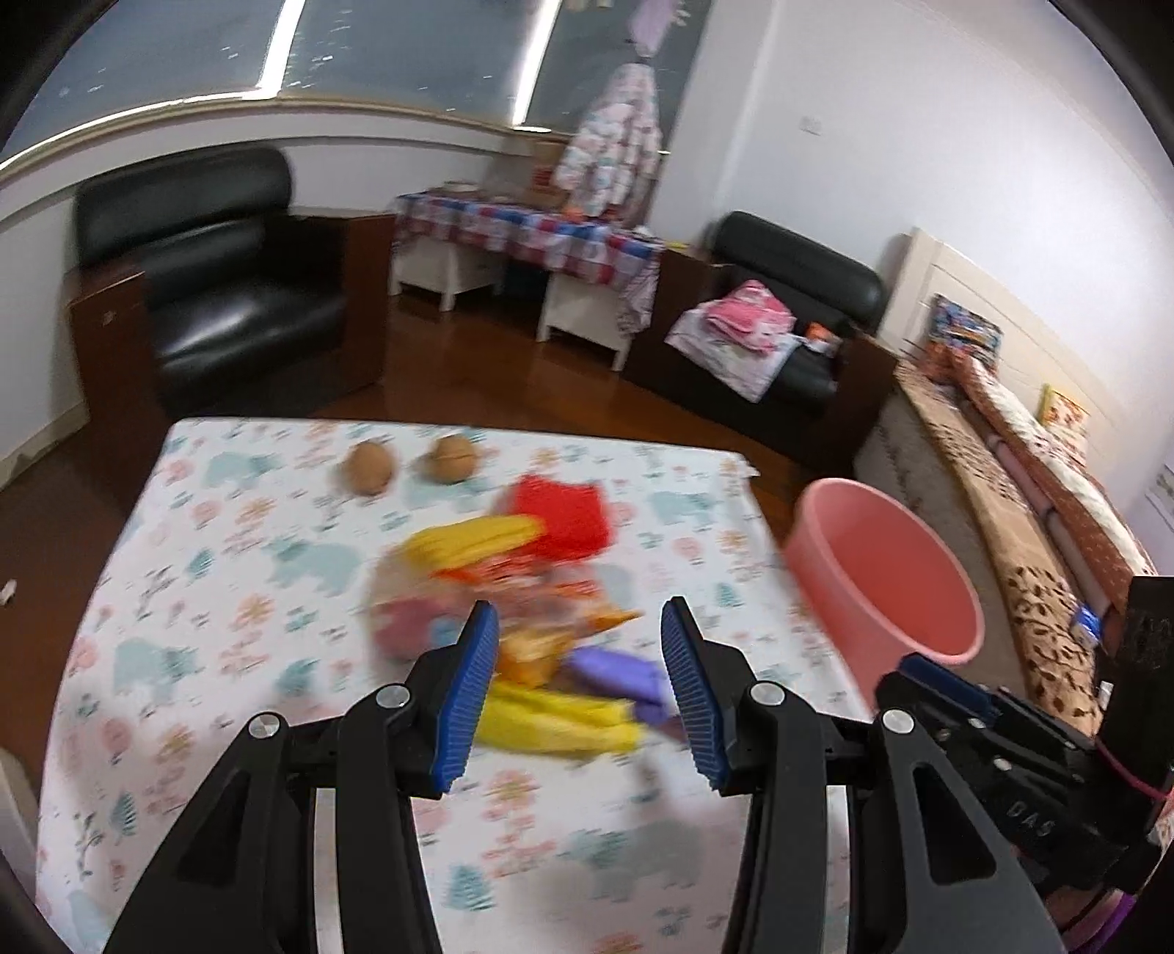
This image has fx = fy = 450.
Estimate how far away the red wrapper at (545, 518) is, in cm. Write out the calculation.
True span ≈ 6.8 cm
Endpoints: (503, 511), (613, 531)
Span in the image = sqrt((613 - 503)^2 + (531 - 511)^2) = 112 px
Distance = focal length * true span / span in the image = 450 * 6.8 / 112 = 27.3 cm
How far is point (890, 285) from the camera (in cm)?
158.1
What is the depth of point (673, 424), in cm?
152.3
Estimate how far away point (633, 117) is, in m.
1.398
